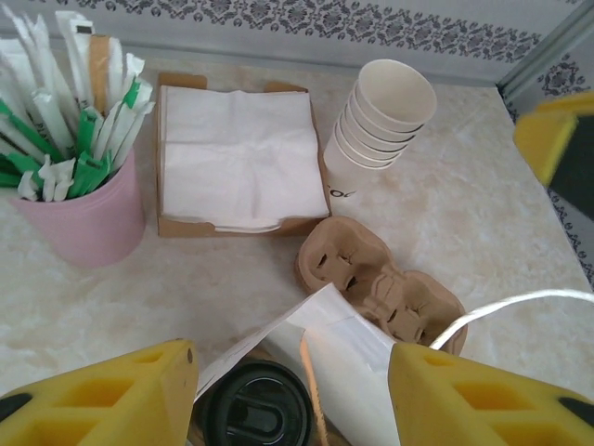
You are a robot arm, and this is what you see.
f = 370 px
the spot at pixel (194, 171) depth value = 440 mm
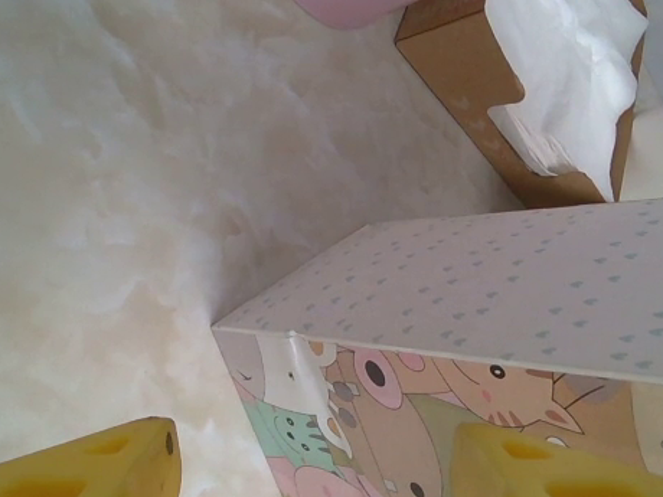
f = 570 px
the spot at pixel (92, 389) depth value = 201 mm
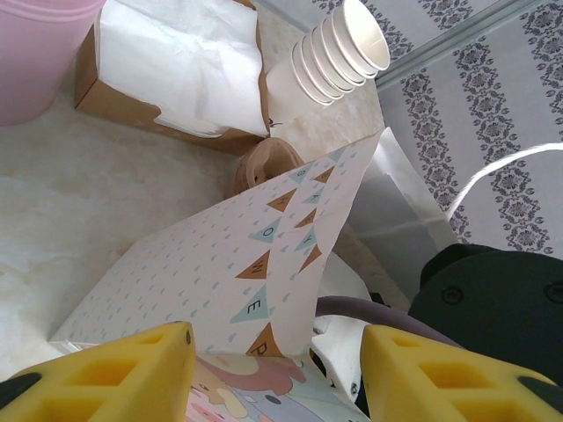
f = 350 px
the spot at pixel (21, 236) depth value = 272 mm
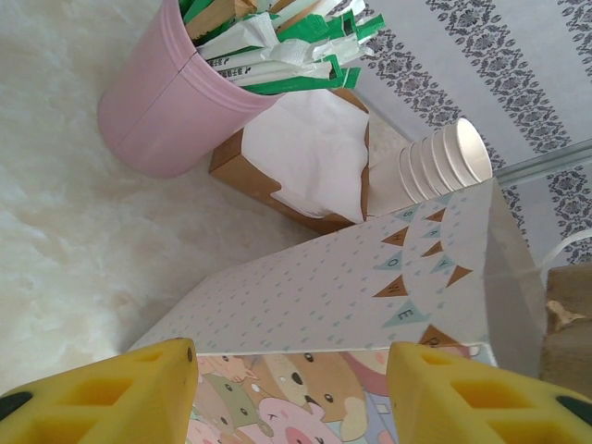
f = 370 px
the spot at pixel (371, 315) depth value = 158 mm
